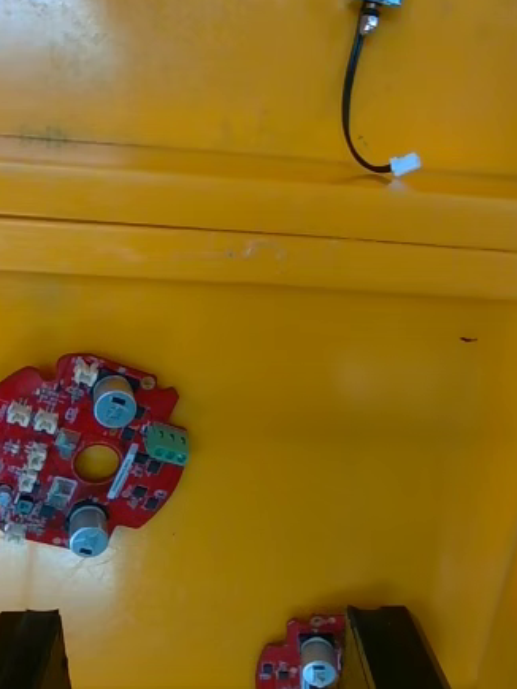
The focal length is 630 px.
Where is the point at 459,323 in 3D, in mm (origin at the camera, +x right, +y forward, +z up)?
(85, 271, 9)

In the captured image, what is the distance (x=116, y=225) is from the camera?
17.5cm

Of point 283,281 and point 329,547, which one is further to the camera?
point 329,547

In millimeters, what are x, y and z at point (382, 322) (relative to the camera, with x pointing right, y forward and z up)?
(52, 265, 9)

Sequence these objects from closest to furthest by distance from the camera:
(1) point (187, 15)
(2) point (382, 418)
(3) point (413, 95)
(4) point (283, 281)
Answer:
1. (4) point (283, 281)
2. (1) point (187, 15)
3. (3) point (413, 95)
4. (2) point (382, 418)

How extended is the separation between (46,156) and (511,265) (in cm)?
15.6

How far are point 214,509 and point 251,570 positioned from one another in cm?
4.0

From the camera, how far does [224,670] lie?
0.32 m

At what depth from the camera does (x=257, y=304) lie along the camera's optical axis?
0.834ft

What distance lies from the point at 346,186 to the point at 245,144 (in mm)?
68

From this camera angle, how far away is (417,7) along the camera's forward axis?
22.7 cm

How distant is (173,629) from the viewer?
1.002 feet

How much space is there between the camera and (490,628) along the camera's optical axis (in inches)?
13.09

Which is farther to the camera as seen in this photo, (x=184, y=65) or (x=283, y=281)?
(x=184, y=65)

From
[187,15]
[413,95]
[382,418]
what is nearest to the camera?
[187,15]

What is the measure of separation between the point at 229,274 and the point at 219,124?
0.256 ft

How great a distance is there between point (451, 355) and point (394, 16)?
137 millimetres

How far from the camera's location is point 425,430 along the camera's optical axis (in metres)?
0.29

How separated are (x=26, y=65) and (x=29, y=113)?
16 millimetres

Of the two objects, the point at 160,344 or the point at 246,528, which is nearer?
the point at 160,344

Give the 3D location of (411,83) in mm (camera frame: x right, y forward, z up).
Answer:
(57, 236, 98)

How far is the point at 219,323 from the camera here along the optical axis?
0.835 ft

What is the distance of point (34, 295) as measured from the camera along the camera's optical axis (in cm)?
23.9
